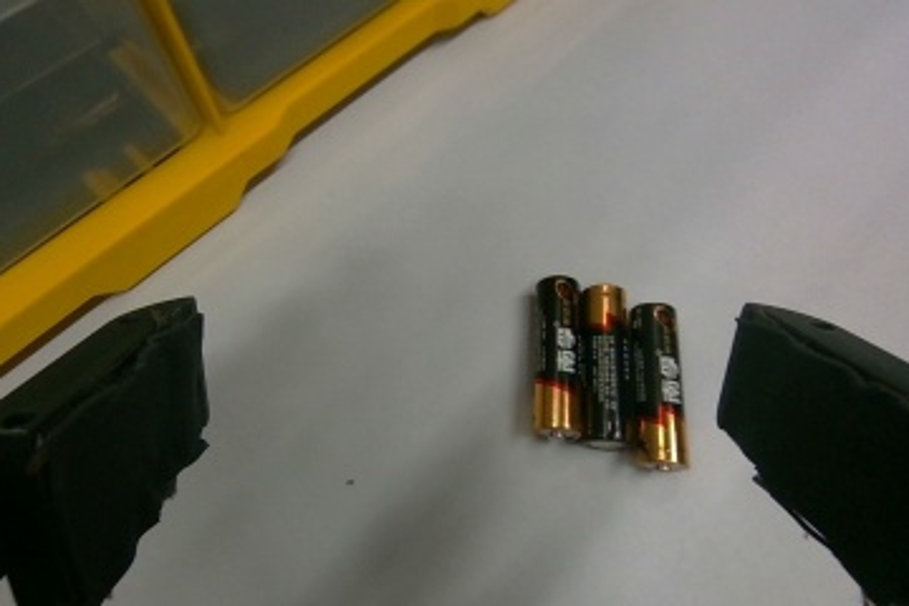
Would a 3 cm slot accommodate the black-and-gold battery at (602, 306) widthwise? yes
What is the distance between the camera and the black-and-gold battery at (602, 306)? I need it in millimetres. about 168 mm
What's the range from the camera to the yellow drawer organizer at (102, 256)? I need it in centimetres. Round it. about 17 cm
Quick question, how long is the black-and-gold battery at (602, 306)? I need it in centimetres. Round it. about 5 cm
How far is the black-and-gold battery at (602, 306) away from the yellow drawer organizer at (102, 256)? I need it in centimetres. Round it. about 16 cm
